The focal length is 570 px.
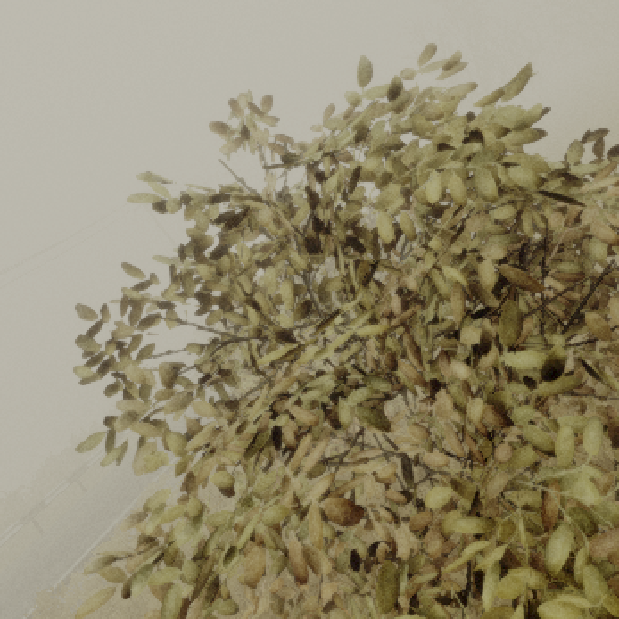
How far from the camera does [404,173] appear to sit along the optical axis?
2.40 metres

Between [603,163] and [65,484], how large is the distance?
22.7m

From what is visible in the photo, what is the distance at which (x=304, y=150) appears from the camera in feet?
9.59

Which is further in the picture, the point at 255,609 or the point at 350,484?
the point at 255,609

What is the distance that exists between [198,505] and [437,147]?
5.44 feet

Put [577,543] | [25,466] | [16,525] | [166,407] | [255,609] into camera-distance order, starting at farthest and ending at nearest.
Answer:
1. [25,466]
2. [16,525]
3. [255,609]
4. [166,407]
5. [577,543]

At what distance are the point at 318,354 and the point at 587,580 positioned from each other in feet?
3.00

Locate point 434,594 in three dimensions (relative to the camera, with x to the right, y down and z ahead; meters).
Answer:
(0.51, 1.13, 2.58)

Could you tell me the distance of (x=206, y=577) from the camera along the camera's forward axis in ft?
6.17

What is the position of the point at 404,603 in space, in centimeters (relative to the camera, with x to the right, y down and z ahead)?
(39, 117, 260)

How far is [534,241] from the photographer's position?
3251 mm

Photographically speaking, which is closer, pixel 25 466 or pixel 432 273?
pixel 432 273

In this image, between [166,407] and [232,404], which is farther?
[232,404]

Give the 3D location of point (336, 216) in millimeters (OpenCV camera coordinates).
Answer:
(123, -450, 2628)

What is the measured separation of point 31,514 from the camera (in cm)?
2066

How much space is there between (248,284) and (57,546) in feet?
50.8

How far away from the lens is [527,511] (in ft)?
7.29

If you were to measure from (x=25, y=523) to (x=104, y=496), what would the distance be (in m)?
4.47

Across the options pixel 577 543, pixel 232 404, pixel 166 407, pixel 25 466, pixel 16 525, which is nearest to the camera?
pixel 577 543

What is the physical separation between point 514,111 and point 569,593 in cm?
148

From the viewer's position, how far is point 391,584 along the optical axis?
5.84 ft
